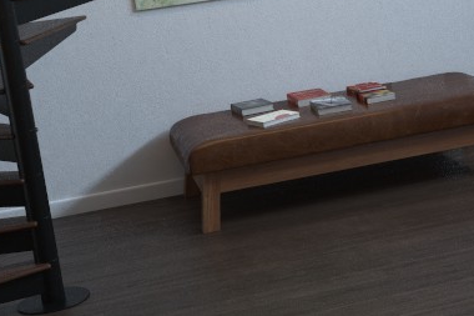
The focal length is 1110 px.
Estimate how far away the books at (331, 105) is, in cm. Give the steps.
Edge pixels: (311, 108), (350, 101)
Physical span ≈ 21.0 cm
Span in the image = √((350 − 311)² + (108 − 101)²) = 40 px
Distance = focal length × physical span ÷ span in the image = 1110 × 21.0 ÷ 40 = 582.8 cm
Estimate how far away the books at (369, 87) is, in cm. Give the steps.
Edge pixels: (346, 92), (385, 84)
Physical span ≈ 22.1 cm
Span in the image = √((385 − 346)² + (92 − 84)²) = 40 px
Distance = focal length × physical span ÷ span in the image = 1110 × 22.1 ÷ 40 = 613.3 cm
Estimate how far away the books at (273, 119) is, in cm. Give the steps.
Edge pixels: (248, 125), (298, 112)
Physical span ≈ 26.3 cm
Span in the image = √((298 − 248)² + (125 − 112)²) = 52 px
Distance = focal length × physical span ÷ span in the image = 1110 × 26.3 ÷ 52 = 561.4 cm
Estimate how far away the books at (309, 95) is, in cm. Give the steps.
Edge pixels: (286, 100), (329, 93)
Physical span ≈ 24.1 cm
Span in the image = √((329 − 286)² + (100 − 93)²) = 44 px
Distance = focal length × physical span ÷ span in the image = 1110 × 24.1 ÷ 44 = 608.0 cm
